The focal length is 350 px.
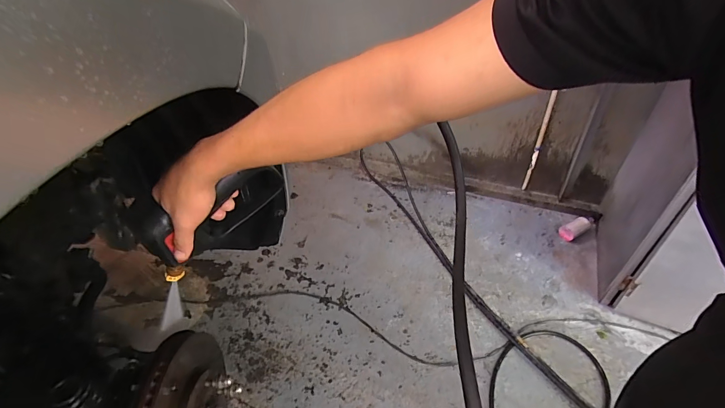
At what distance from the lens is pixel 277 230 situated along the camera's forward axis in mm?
869

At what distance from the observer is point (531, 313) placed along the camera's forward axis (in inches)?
49.05

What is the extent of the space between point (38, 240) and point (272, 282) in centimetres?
77.6

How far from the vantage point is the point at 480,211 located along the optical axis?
165.4cm

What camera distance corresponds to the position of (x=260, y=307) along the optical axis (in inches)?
50.87

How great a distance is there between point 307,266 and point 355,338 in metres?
0.374

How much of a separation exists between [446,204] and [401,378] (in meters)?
0.866

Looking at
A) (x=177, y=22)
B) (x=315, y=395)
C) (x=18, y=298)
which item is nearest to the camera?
(x=177, y=22)

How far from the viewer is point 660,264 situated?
1.057m

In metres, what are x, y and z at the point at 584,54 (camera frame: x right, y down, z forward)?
(0.141, -0.095, 0.222)

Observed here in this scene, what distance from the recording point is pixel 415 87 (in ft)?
0.937

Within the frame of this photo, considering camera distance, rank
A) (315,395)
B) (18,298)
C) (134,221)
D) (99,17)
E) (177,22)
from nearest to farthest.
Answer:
(99,17), (177,22), (18,298), (134,221), (315,395)

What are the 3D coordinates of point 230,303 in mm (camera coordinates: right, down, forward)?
(-490, 370, 1300)

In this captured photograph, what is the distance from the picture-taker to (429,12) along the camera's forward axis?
117.3cm

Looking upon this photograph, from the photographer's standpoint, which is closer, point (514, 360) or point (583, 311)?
point (514, 360)

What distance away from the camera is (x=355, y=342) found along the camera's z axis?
1183 mm

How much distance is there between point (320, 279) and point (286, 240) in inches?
10.31

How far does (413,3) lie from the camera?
3.758 ft

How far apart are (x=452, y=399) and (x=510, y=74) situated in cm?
104.4

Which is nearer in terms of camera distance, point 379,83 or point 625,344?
point 379,83

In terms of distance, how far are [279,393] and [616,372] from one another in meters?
1.037

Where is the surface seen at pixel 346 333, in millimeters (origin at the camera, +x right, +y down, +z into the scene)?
(-54, 450, 1211)

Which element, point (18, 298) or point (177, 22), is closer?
point (177, 22)
